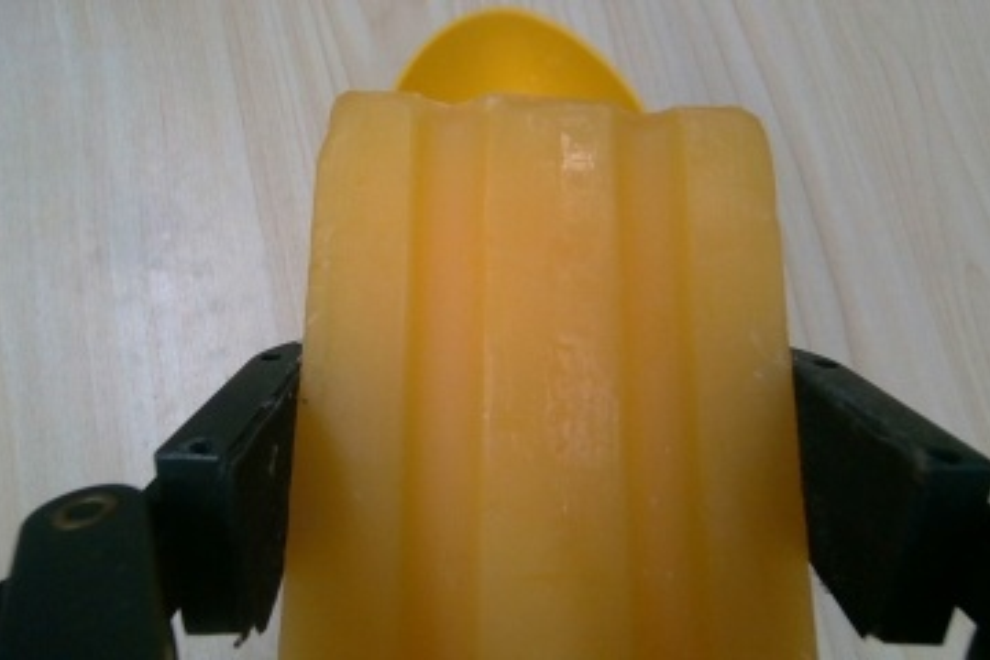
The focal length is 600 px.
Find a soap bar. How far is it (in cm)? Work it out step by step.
Location: (548, 496)
Endpoints: (303, 376), (790, 376)
Size in pixels = 790 − 303 = 487 px
Actual size ≈ 6.4 cm
Distance = focal length × actual size / size in pixels = 600 × 6.4 / 487 = 7.9 cm
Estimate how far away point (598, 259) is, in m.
0.08
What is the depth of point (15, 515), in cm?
17.6
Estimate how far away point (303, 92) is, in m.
0.20
